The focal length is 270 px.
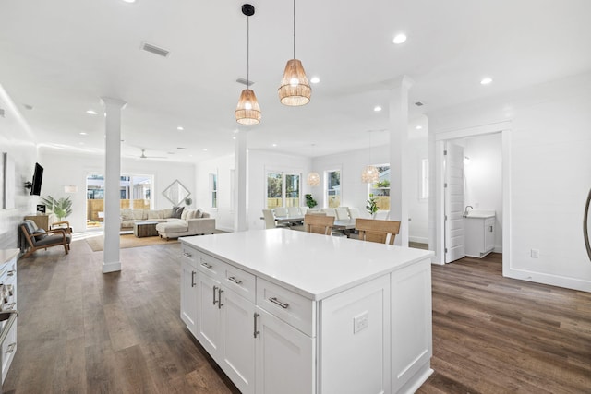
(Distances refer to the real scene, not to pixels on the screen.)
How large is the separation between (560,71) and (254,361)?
4.68 metres

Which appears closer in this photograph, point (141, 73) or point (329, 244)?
point (329, 244)

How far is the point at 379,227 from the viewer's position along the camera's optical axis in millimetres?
2436

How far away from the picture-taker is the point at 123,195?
412 inches

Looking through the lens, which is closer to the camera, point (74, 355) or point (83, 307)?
point (74, 355)

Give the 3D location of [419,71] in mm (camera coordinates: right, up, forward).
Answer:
(1516, 1533, 3250)

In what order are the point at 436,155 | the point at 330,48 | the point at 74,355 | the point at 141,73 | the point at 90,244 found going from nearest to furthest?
the point at 74,355, the point at 330,48, the point at 141,73, the point at 436,155, the point at 90,244

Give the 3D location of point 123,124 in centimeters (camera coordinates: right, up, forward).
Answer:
(-361, 153, 558)

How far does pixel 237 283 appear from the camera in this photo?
61.7 inches

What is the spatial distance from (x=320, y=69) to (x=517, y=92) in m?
2.98

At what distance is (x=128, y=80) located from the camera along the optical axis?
11.6 feet

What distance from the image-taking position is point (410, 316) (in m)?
1.62

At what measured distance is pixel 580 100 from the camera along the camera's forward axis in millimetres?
3406

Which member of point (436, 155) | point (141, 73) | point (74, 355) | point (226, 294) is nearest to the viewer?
point (226, 294)

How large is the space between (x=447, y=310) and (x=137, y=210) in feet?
32.9

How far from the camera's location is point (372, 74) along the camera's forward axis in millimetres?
3324

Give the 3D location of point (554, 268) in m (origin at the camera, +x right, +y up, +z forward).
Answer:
(3.50, -0.96, 3.60)

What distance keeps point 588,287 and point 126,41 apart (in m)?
6.04

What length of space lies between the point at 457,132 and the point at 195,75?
420cm

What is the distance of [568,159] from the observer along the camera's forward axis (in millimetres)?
3490

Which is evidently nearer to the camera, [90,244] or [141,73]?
[141,73]

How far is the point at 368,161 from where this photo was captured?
27.2 feet

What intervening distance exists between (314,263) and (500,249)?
6126mm
